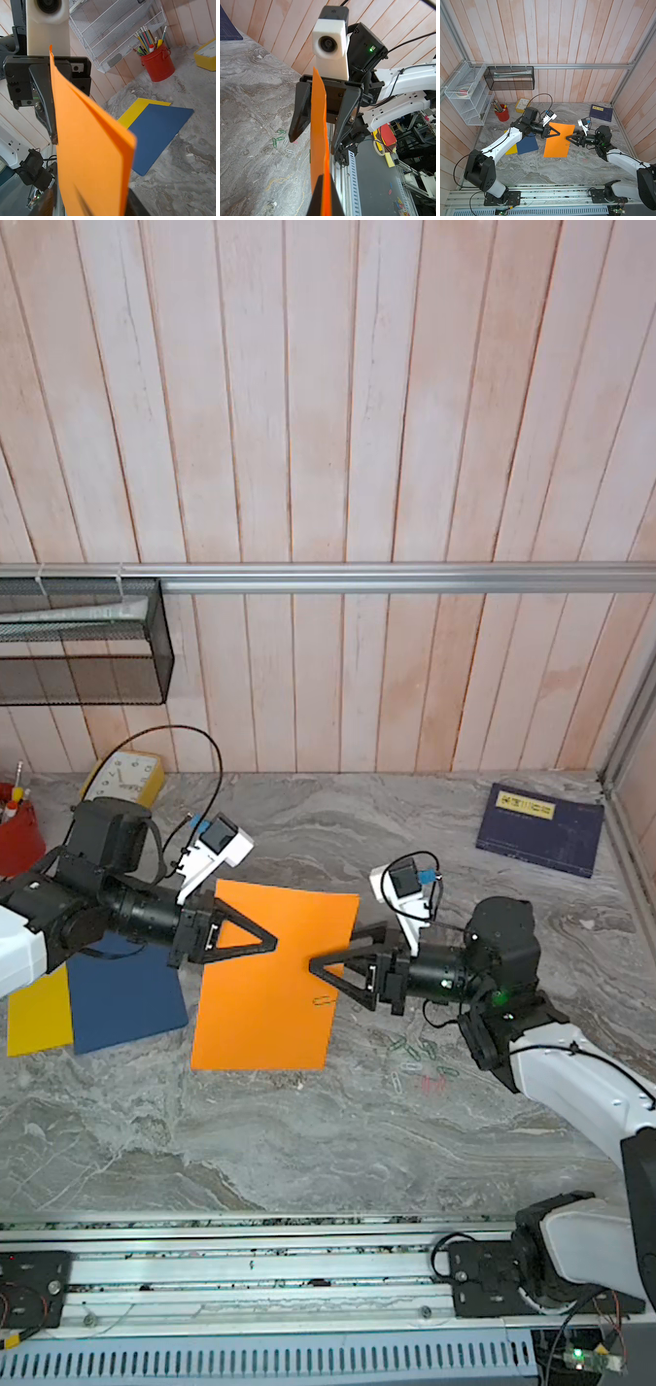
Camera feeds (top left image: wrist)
Q1. Would moving the gripper 20cm in its pointing direction leave it still before the blue document seen at x=156, y=130? Reply YES or NO.
A1. YES

Q2. Does reaching the blue document seen at x=156, y=130 mean moving the hand left or right?
A2. Right for the blue document seen at x=156, y=130.

